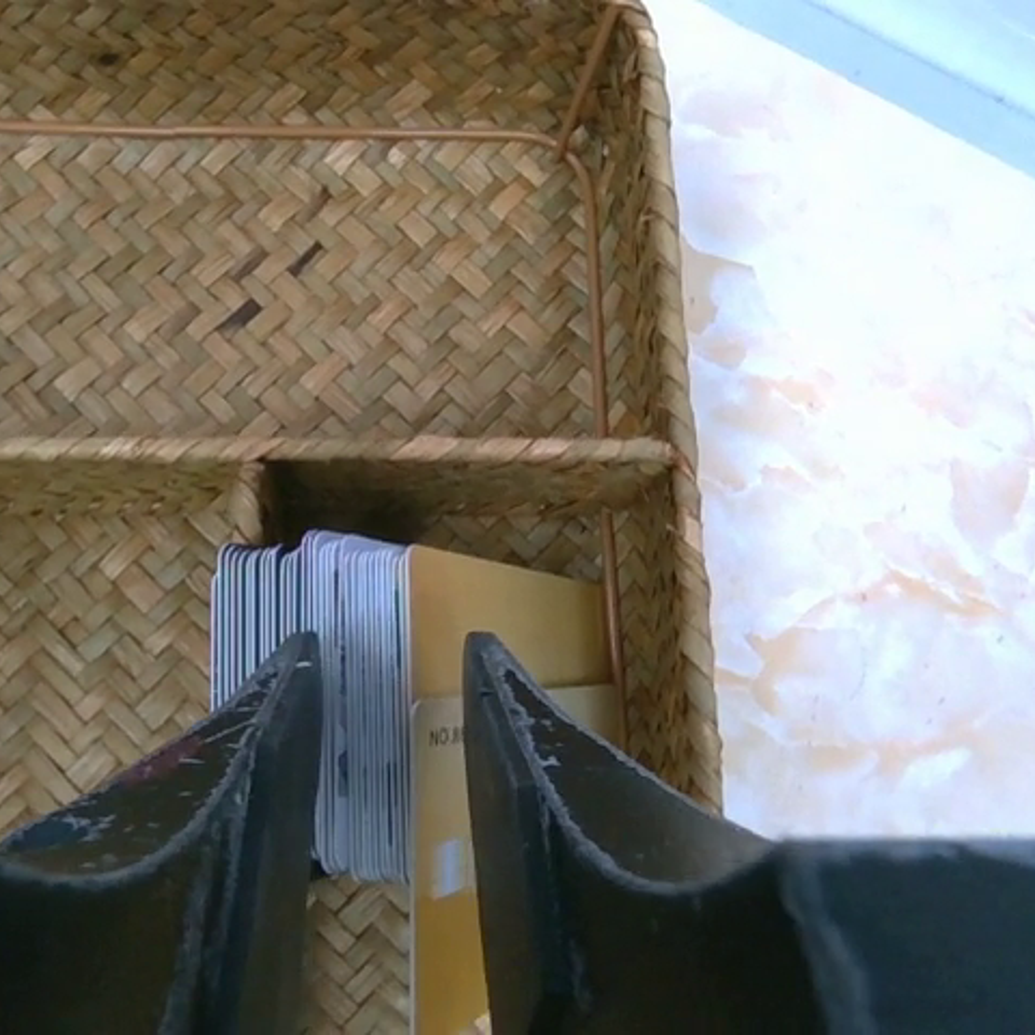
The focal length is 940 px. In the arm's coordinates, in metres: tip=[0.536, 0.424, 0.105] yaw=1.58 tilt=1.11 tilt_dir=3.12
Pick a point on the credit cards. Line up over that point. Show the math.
Credit cards: at (352, 581)
Spot straight below the gripper: (390, 654)
Error right in the picture: about -0.007 m
Error up in the picture: about 0.012 m
Picture right, in the arm's axes = (cos(yaw), sin(yaw)) = (cos(1.58), sin(1.58)) = (-0.009, 1.000)
Picture up, in the arm's axes = (-sin(yaw), cos(yaw)) = (-1.000, -0.009)
Move = error right * picture right + error up * picture up = -0.007 * (-0.009, 1.000) + 0.012 * (-1.000, -0.009) = (-0.012, -0.007) m
Goal = tip + move = (0.536, 0.424) + (-0.012, -0.007) = (0.524, 0.417) m
Distance to move = sqrt((-0.012)^2 + (-0.007)^2) = 0.014 m
Lined up before moving (within 0.02 m)? 0.014 < 0.02, so yes
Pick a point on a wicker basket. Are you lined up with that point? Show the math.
Wicker basket: at (87, 281)
Spot straight below the gripper: (390, 654)
Error right in the picture: about -0.074 m
Error up in the picture: about 0.098 m
Picture right, in the arm's axes = (cos(yaw), sin(yaw)) = (cos(1.58), sin(1.58)) = (-0.009, 1.000)
Picture up, in the arm's axes = (-sin(yaw), cos(yaw)) = (-1.000, -0.009)
Move = error right * picture right + error up * picture up = -0.074 * (-0.009, 1.000) + 0.098 * (-1.000, -0.009) = (-0.097, -0.075) m
Goal = tip + move = (0.536, 0.424) + (-0.097, -0.075) = (0.439, 0.349) m
Distance to move = sqrt((-0.097)^2 + (-0.075)^2) = 0.123 m
Lined up (within 0.02 m)? 0.123 >= 0.02, so no
